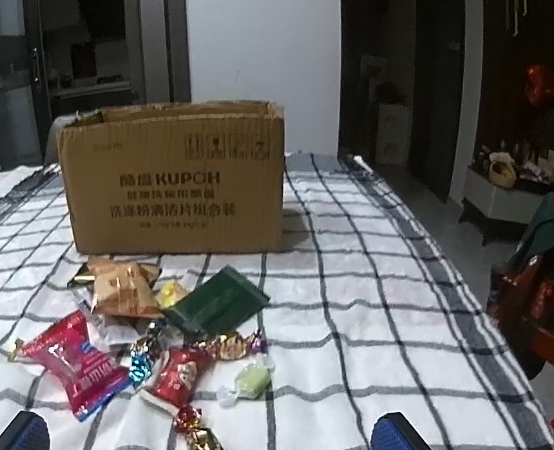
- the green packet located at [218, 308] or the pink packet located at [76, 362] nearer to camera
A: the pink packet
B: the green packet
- A
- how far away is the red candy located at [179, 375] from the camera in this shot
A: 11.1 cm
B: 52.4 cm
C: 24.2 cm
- C
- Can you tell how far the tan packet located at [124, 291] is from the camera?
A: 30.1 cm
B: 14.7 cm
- A
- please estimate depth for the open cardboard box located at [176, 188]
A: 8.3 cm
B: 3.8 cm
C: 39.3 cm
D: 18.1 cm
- C
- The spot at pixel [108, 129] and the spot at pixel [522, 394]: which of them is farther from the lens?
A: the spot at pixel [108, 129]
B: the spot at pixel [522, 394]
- A
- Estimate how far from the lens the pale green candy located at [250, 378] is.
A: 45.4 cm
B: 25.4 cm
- B
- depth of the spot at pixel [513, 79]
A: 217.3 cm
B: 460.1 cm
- A
